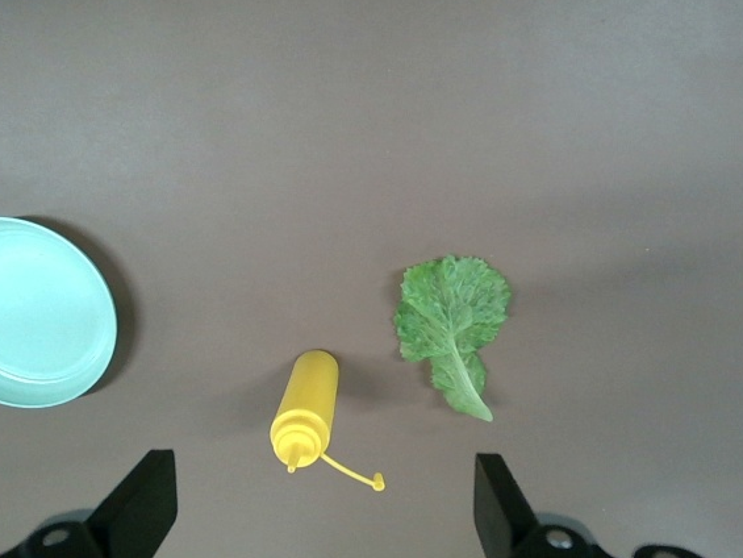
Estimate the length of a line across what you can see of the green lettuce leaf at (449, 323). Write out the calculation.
True span ≈ 13.6 cm
Opposite edges: (440, 389), (459, 258)
Span in pixels = √((459 - 440)² + (389 - 258)²) = 132 px
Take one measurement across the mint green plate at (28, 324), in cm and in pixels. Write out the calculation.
True span ≈ 19.5 cm
Opposite edges: (28, 221), (28, 407)
Span in pixels = 407 - 221 = 186 px
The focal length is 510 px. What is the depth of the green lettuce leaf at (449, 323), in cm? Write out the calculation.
Distance from the camera = focal length × true span / span in pixels = 510 × 13.6 / 132 = 52.5 cm
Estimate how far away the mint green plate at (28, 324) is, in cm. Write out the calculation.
Distance from the camera = focal length × true span / span in pixels = 510 × 19.5 / 186 = 53.5 cm
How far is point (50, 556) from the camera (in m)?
0.099
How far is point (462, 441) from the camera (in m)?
0.559
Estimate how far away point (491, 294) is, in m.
0.505
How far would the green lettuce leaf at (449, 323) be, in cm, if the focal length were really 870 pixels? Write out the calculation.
Distance from the camera = focal length × true span / span in pixels = 870 × 13.6 / 132 = 89.6 cm
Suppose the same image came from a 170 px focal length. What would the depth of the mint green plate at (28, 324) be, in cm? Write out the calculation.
Distance from the camera = focal length × true span / span in pixels = 170 × 19.5 / 186 = 17.8 cm
